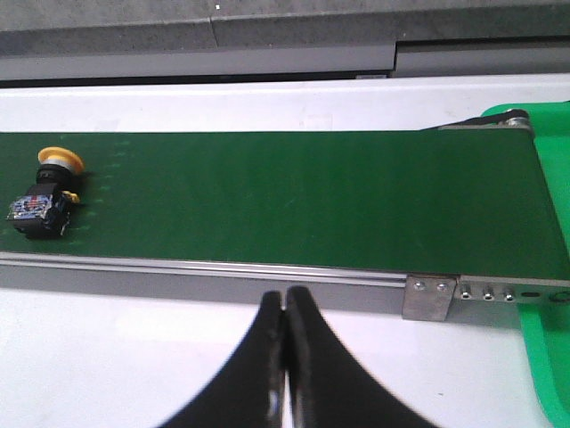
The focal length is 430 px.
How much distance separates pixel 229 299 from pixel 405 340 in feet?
0.497

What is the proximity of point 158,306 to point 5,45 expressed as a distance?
424 mm

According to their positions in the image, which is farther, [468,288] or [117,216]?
[117,216]

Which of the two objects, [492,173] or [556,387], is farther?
[492,173]

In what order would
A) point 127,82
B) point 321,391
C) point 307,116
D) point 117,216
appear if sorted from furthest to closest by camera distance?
point 127,82 > point 307,116 > point 117,216 > point 321,391

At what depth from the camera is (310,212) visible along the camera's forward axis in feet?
1.132

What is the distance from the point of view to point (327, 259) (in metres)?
0.317

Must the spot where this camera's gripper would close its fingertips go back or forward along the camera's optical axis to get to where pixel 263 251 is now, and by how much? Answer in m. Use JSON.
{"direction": "forward", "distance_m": 0.212}

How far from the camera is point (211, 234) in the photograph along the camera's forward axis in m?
0.345

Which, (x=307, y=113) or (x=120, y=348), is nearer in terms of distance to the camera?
(x=120, y=348)

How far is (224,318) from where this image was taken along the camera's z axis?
1.227 feet

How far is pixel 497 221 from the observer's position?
318 millimetres

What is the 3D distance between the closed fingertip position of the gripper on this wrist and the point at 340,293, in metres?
0.261

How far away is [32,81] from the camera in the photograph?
61.8 cm

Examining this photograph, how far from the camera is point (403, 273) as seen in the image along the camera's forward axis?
0.997ft

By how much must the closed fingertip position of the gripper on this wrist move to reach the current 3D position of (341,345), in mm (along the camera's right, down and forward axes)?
(10, -5, -32)

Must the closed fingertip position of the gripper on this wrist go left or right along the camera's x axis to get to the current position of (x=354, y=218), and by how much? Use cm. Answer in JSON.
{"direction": "right", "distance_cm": 5.0}

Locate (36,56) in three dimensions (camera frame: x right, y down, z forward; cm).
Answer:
(-33.4, -19.6, 58.2)

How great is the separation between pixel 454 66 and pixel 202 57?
0.309 m

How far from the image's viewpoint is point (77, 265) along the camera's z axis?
35.1cm

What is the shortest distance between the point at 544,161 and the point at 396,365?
0.251 m

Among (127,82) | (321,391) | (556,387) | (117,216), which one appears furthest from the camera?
(127,82)

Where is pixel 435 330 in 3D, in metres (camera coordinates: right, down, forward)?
(0.115, 0.098, 0.341)

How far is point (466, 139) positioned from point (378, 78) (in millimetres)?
204

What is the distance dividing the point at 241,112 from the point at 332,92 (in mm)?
114

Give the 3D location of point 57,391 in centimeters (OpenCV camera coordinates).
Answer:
(-18.4, 14.9, 35.1)

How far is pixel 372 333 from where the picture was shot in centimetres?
34.7
